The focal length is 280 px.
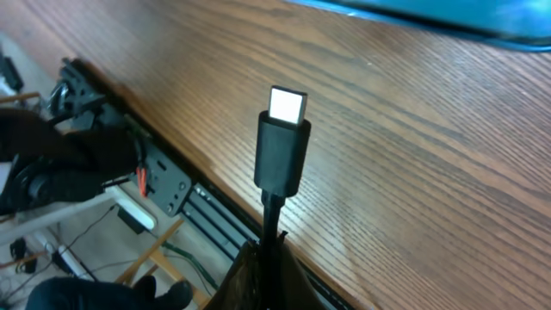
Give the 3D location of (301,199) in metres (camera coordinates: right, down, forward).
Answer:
(0.030, 0.048, 0.296)

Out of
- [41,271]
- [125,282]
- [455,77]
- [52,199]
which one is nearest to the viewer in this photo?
[455,77]

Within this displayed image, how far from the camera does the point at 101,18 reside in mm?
346

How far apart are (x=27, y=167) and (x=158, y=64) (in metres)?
0.173

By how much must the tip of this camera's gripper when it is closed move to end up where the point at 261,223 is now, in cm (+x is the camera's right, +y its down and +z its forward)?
(-1.3, 4.6, 23.1)

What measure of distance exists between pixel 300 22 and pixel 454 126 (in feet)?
0.516

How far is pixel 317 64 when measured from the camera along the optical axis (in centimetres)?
25.5

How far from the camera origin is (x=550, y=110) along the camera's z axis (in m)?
0.199

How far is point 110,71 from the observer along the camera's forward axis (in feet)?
1.185

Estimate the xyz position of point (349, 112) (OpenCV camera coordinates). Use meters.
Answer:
(0.069, -0.038, 0.254)

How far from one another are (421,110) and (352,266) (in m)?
0.171

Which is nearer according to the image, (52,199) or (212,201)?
(52,199)

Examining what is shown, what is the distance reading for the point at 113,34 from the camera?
1.130ft

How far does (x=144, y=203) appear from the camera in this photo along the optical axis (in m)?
1.764

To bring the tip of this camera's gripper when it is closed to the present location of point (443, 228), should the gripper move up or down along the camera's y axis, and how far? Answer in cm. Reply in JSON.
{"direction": "down", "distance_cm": 3.2}

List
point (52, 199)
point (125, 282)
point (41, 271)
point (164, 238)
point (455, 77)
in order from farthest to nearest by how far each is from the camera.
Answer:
point (41, 271) → point (164, 238) → point (125, 282) → point (52, 199) → point (455, 77)

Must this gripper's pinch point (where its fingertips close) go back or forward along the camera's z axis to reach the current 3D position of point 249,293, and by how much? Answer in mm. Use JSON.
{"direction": "back", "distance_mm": 34}

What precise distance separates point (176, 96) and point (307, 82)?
161mm

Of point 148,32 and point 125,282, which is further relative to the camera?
point 125,282

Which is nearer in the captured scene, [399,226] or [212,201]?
[399,226]

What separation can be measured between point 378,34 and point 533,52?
0.105m

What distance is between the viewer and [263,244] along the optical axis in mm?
88

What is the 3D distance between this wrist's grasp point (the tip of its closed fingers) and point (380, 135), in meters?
0.188

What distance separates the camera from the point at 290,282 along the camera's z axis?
6.5cm

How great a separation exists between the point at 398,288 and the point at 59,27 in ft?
1.743

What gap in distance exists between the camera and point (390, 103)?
0.784ft

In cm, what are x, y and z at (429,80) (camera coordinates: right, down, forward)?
(12.6, -5.9, 22.3)
